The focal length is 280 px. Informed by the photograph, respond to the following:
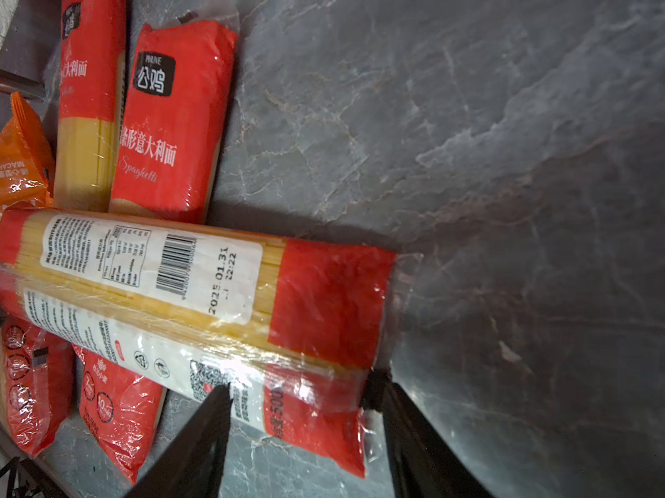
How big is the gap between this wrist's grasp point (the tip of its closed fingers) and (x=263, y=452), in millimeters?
91

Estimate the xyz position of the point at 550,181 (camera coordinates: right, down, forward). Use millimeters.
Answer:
(70, -21, 99)

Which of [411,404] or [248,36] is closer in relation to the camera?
[411,404]

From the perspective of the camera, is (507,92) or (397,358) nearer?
(507,92)

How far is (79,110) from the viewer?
20.0 cm

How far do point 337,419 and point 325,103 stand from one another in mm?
131

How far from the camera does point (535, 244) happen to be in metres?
0.101

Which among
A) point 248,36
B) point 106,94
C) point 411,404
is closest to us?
point 411,404

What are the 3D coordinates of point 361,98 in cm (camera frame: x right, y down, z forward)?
(1.2, -6.3, 12.6)

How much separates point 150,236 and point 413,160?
0.444 ft

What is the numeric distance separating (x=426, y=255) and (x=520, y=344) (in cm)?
4.1

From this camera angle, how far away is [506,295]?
0.105m

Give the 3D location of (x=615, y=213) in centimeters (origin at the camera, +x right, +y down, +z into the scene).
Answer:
(8.3, -1.0, 9.2)

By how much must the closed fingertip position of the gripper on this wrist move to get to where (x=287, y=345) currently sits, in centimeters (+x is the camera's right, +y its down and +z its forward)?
(-0.8, -1.0, 2.3)

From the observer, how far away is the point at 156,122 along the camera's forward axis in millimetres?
154

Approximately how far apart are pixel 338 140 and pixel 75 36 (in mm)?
244

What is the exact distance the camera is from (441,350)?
11.5 centimetres

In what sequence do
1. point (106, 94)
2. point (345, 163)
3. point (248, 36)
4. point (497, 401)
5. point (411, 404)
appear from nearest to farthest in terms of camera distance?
point (411, 404), point (497, 401), point (345, 163), point (248, 36), point (106, 94)

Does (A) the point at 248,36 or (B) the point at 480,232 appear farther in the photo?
(A) the point at 248,36

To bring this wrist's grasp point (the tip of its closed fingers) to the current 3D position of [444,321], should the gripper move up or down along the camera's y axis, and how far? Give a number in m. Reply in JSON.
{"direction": "up", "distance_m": 0.022}

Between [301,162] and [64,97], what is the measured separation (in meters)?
0.228

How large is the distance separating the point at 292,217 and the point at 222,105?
2.92 inches

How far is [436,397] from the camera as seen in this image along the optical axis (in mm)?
116

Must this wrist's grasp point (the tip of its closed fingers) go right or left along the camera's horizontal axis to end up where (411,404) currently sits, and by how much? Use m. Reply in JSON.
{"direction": "right", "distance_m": 0.034}

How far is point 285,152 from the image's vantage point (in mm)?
145

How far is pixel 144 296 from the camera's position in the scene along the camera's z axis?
0.138m

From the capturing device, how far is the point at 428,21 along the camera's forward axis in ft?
0.370
